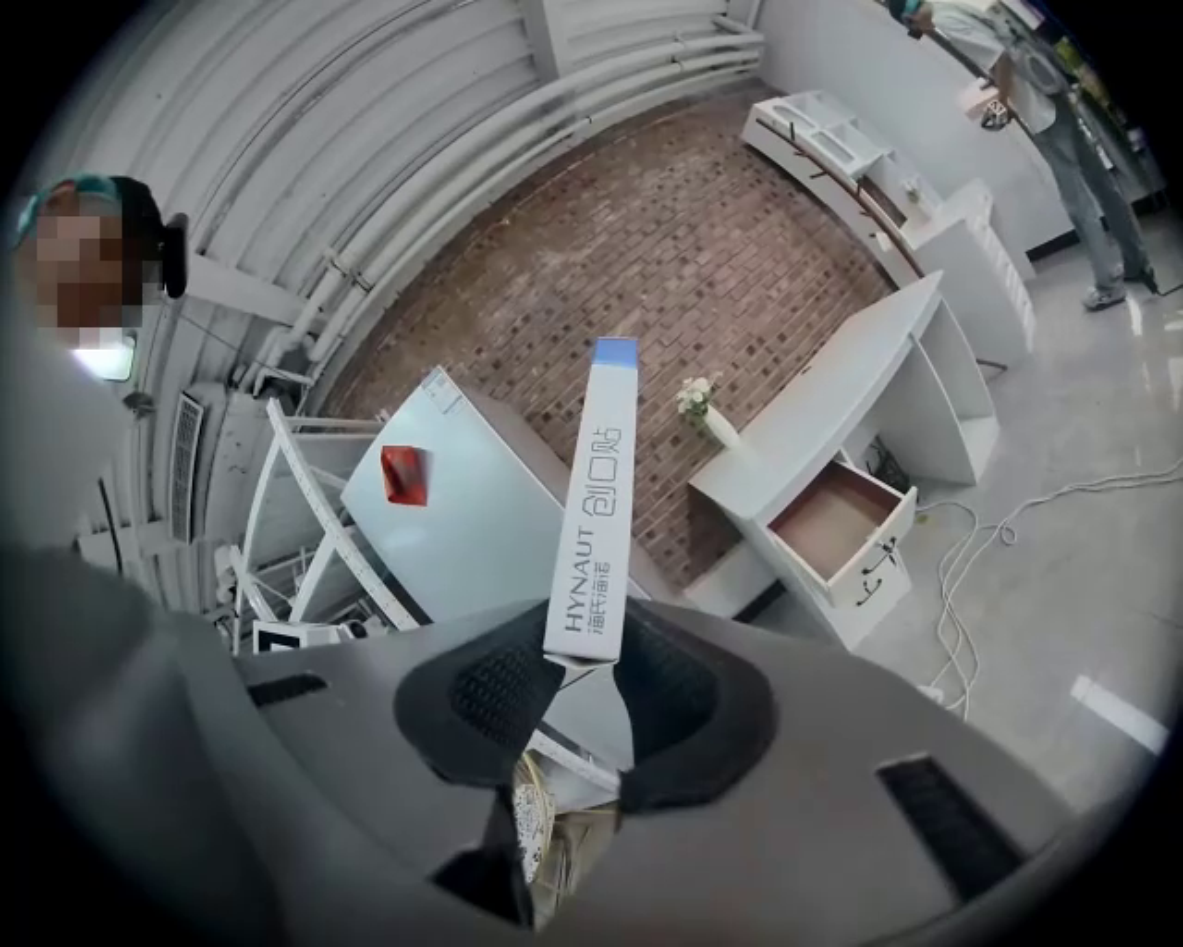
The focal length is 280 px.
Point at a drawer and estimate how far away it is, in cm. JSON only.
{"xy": [841, 526], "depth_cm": 61.1}
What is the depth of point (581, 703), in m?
0.652
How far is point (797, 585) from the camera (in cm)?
72.9
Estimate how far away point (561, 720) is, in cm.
66.2
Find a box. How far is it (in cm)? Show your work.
Pixel: (597, 500)
Endpoints: (567, 495), (633, 503)
Size in pixels = √((633 − 567)² + (503 − 495)²) = 66 px
Actual size ≈ 2.4 cm
Depth = focal length × actual size ÷ size in pixels = 280 × 2.4 ÷ 66 = 10.2 cm
